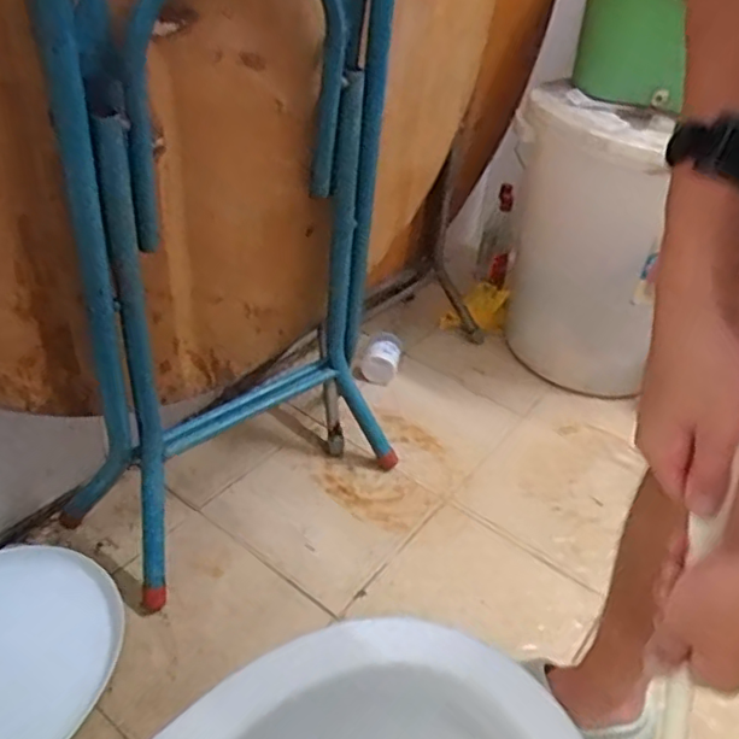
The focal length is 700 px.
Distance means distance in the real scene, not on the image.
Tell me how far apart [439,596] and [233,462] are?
0.460 metres

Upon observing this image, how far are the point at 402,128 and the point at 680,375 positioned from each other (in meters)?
0.776

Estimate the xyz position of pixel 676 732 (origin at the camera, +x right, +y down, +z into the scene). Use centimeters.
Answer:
(20.4, 24.1, 47.2)

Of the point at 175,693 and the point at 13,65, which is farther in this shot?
the point at 175,693

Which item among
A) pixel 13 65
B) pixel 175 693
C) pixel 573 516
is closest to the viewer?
pixel 13 65

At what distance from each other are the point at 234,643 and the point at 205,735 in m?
0.535

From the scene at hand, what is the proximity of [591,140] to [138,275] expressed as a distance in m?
0.917

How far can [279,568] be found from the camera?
113.7 centimetres

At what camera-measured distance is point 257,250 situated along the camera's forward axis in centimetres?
103.4

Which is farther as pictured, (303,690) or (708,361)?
(303,690)

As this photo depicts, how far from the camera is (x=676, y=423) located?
416 mm

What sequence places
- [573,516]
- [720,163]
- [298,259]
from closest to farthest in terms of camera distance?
[720,163]
[298,259]
[573,516]

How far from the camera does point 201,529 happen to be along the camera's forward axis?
1178 millimetres

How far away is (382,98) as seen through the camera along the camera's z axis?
0.975 m

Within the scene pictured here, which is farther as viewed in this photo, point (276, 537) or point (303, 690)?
point (276, 537)

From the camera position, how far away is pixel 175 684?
38.19 inches

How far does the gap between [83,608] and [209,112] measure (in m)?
0.734

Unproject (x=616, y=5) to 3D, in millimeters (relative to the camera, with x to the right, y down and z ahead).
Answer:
(497, -734, 1405)

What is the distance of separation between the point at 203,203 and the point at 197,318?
0.603 ft

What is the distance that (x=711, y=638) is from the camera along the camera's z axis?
16.02 inches

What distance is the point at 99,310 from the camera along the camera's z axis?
0.822 meters

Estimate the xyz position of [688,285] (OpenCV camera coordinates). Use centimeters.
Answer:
(18.5, -4.9, 40.7)

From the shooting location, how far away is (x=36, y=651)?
100.0 centimetres
